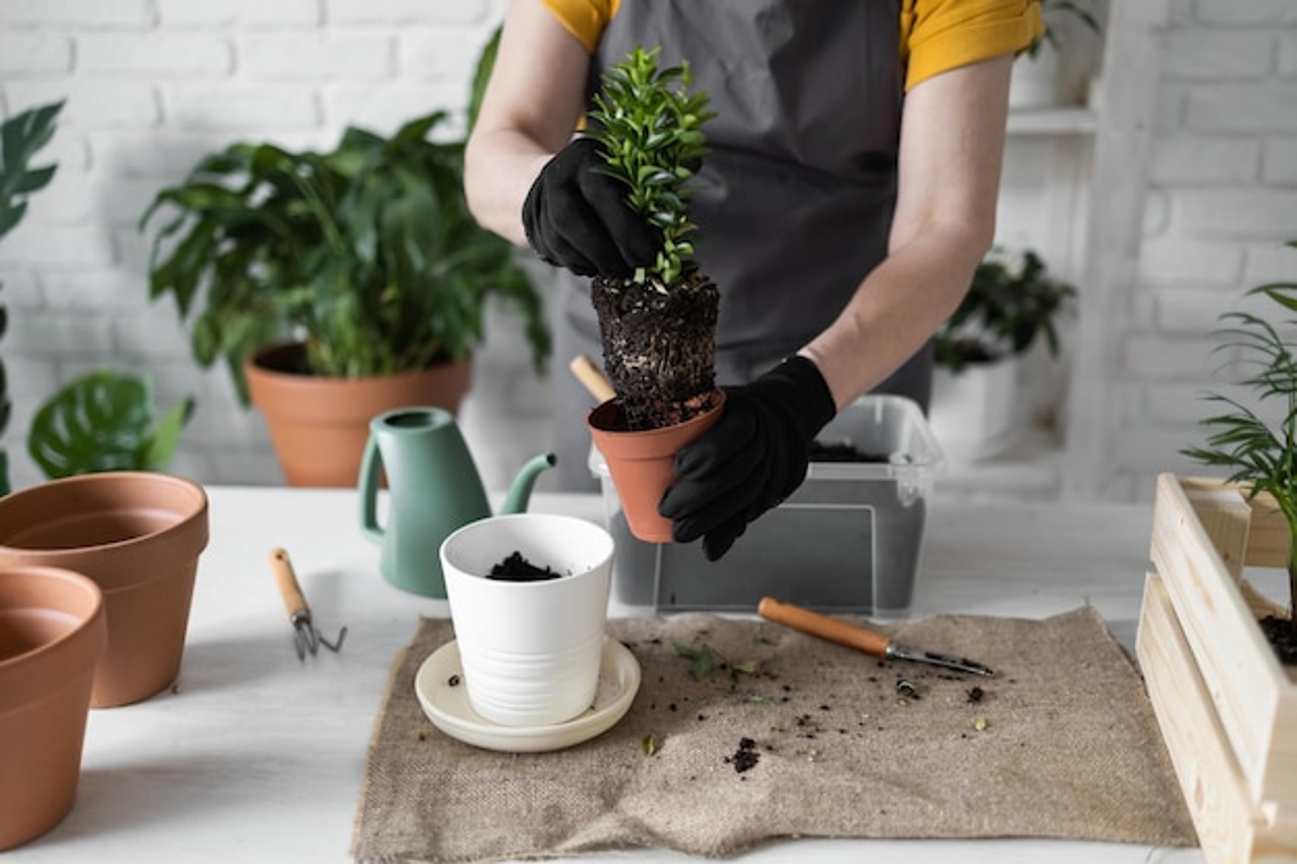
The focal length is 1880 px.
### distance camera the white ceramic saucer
4 feet

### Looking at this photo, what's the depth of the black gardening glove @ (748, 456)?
4 feet

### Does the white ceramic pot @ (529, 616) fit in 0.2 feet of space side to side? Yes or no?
no

